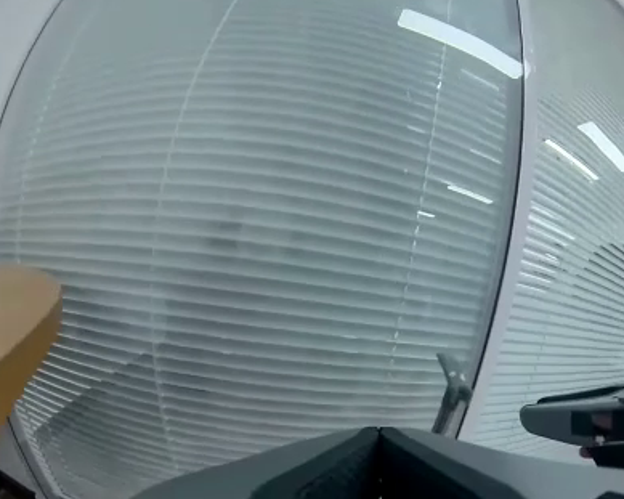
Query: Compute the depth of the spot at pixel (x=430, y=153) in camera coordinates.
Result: Looks like 318 mm.
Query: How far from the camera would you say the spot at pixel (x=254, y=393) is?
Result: Looks like 308 mm.
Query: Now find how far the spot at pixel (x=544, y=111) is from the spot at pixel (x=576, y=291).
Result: Around 371 mm, point to point.
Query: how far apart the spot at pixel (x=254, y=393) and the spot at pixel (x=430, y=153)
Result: Close to 423 mm.
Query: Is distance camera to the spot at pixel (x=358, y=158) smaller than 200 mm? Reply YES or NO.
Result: NO
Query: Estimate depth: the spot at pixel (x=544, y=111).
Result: The depth is 317 mm.
